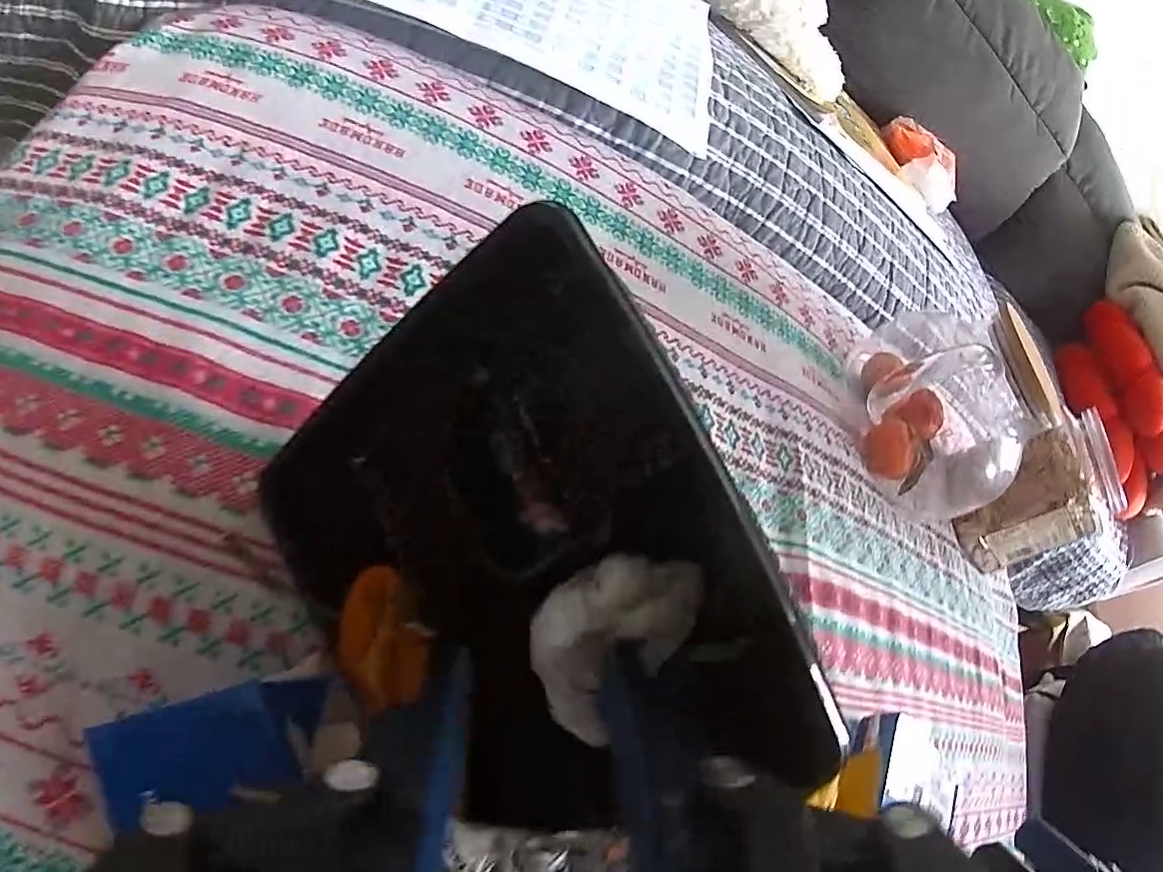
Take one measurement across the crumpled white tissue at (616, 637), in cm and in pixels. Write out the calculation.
Actual span ~ 2.3 cm
Edges: (553, 590), (657, 667)
Span in pixels = sqrt((657 - 553)**2 + (667 - 590)**2) = 129 px
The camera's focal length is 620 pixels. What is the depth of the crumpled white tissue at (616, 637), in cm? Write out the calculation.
Distance from the camera = focal length * actual span / span in pixels = 620 * 2.3 / 129 = 11.1 cm
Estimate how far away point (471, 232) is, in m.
0.233
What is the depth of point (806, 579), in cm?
26.4
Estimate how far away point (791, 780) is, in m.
0.092
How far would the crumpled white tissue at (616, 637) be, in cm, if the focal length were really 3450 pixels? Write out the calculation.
Distance from the camera = focal length * actual span / span in pixels = 3450 * 2.3 / 129 = 61.5 cm
